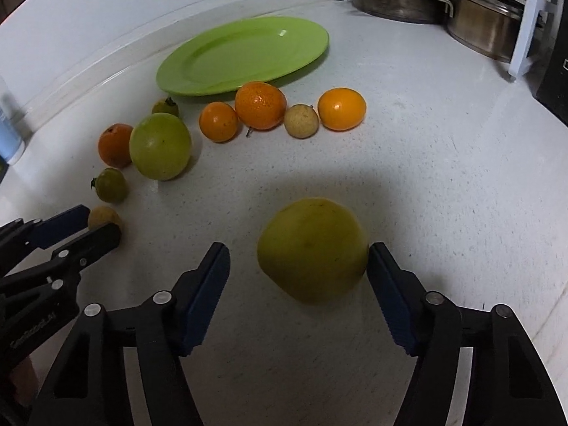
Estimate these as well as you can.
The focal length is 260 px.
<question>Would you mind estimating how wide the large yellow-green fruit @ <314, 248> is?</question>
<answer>About 44 mm.</answer>
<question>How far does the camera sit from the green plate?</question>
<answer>About 301 mm.</answer>
